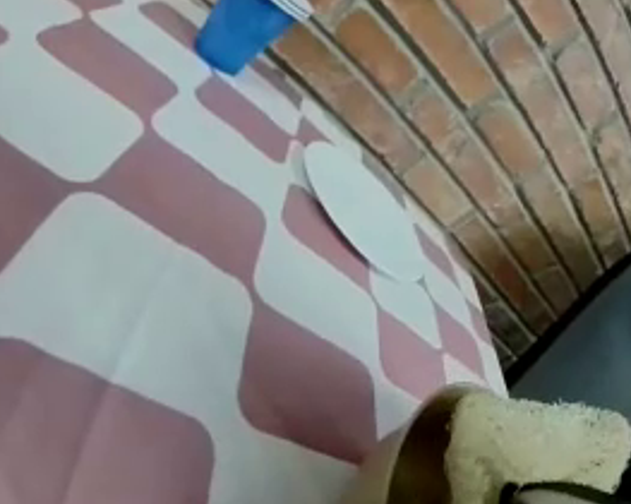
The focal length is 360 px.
Depth of pixel <411, 349> from the viewer? Give it in cm. Return JSON.
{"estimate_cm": 26.2}
Estimate the distance from the camera to pixel <178, 104>. Give it in cm. Return JSON.
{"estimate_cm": 24.2}
Pixel <65, 423> — depth? Give it in cm. Return JSON.
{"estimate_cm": 9.3}
Distance, pixel <65, 423> to pixel <140, 61>? Give it in cm. Return JSON.
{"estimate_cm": 23.8}
Is distance camera to pixel <377, 217> smaller than 18 cm? Return JSON.
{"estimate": false}
Which lies at a shorter distance from the camera: pixel <526, 306> or pixel <140, 61>? Return JSON.
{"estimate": "pixel <140, 61>"}
I want to know how far pixel <377, 217> is from pixel <411, 349>. Give it in cm. Return JSON.
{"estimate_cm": 15.2}
